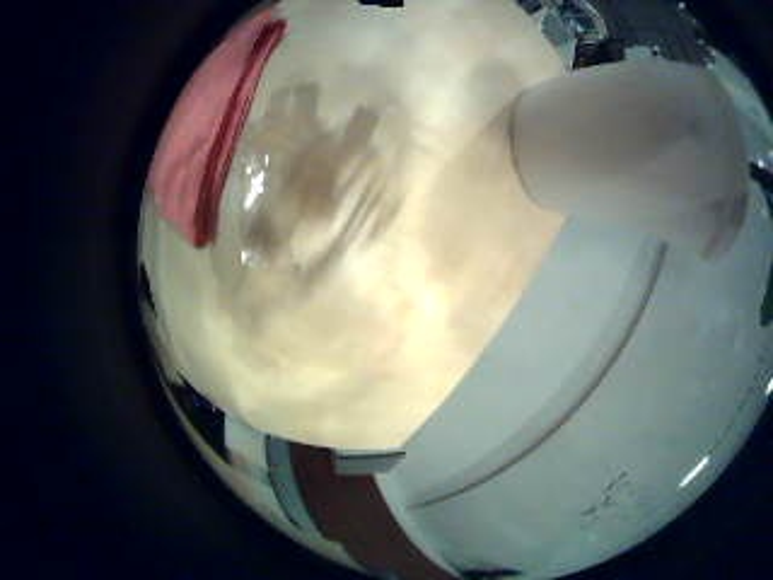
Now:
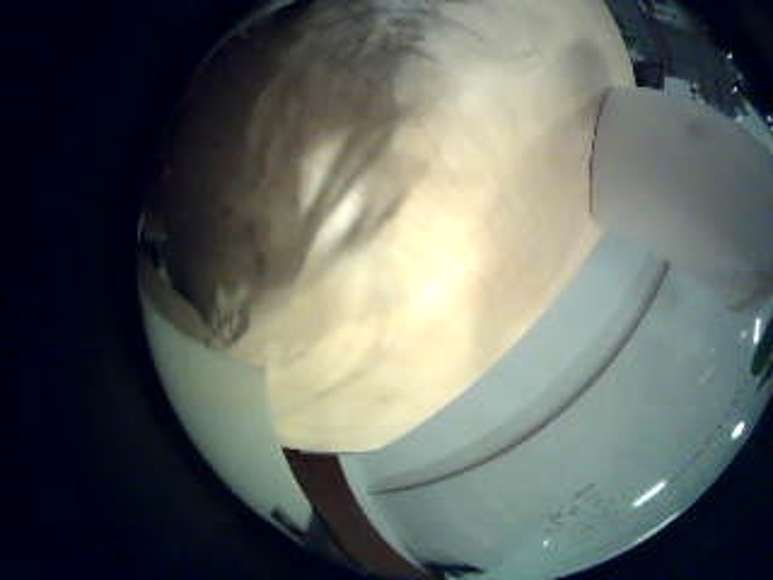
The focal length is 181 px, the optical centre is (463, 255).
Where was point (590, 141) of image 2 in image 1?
[507, 144]
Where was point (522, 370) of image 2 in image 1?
[541, 365]
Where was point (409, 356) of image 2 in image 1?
[398, 329]
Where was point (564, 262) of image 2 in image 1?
[523, 247]
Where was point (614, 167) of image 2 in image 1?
[531, 159]
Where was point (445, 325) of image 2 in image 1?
[419, 302]
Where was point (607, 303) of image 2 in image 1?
[613, 284]
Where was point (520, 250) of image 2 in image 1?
[464, 241]
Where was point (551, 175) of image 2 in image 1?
[473, 182]
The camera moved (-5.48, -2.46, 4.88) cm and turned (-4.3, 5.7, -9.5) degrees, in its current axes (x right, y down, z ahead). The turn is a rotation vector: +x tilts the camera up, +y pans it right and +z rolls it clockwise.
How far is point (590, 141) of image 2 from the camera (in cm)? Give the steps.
Match in image 1: (507, 144)
Lens distortion: too large to triangulate
Depth by eye ≈ 11.7 cm
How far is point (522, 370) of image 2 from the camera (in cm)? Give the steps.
Match in image 1: (541, 365)
Lens distortion: too large to triangulate
Depth by eye ≈ 55.0 cm
